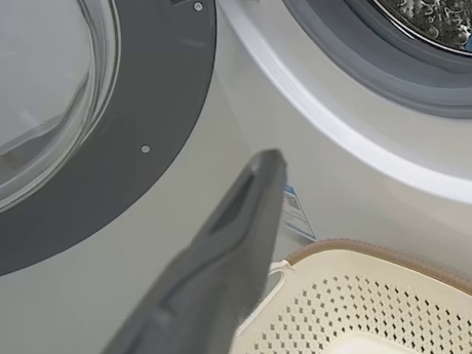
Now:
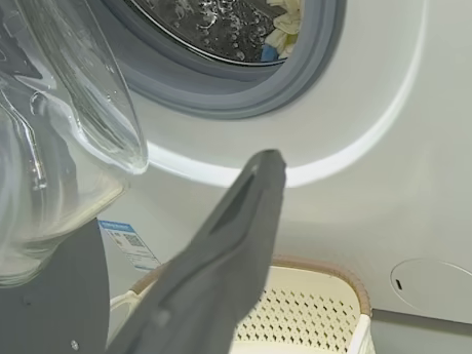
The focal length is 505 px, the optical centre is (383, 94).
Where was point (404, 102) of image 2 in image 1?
out of view
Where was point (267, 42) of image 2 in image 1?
out of view
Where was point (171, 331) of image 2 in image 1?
on the gripper
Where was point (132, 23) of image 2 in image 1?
out of view
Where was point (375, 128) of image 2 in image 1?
out of view
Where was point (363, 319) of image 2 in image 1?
out of view
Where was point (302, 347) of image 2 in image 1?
out of view
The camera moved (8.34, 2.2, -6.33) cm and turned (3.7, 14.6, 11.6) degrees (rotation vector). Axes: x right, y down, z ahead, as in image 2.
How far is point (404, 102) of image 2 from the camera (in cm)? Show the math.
Match in image 1: out of view, so can't triangulate
Depth ≈ 39.1 cm
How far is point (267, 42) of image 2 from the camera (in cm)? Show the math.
Match in image 1: out of view, so can't triangulate
Depth ≈ 59.8 cm
